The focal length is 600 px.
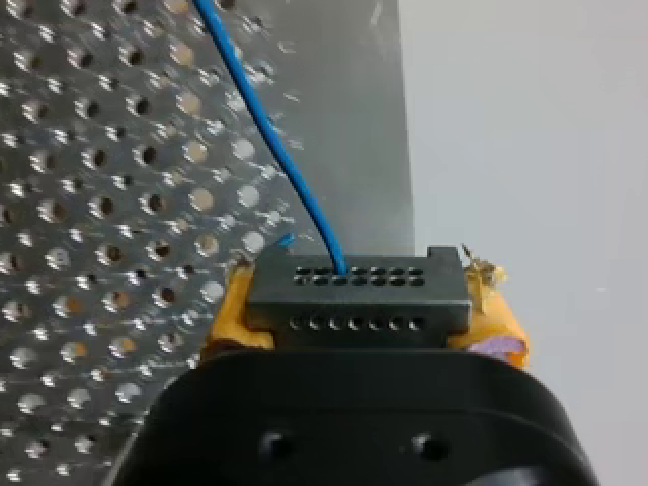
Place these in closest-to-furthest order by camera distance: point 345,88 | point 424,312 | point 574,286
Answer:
point 424,312 → point 345,88 → point 574,286

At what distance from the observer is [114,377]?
267 mm

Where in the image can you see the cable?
(270, 140)

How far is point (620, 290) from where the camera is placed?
0.946 ft

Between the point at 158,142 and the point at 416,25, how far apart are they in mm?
122

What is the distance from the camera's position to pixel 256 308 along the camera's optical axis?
0.12m

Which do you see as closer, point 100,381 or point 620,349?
point 100,381

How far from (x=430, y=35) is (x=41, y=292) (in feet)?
0.65

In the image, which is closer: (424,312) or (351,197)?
(424,312)

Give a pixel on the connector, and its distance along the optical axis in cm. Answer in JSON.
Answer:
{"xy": [355, 298], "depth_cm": 11.5}

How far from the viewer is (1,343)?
0.26m

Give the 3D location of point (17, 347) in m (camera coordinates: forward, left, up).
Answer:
(0.263, 0.128, -0.044)

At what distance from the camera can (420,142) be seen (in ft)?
0.89

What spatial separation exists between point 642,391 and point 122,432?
0.25 m

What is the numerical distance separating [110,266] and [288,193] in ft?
0.27

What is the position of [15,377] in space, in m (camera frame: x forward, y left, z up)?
(0.264, 0.130, -0.057)

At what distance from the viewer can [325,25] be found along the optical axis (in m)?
0.26

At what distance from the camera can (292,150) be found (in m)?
0.26

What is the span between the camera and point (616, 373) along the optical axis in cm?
29.3
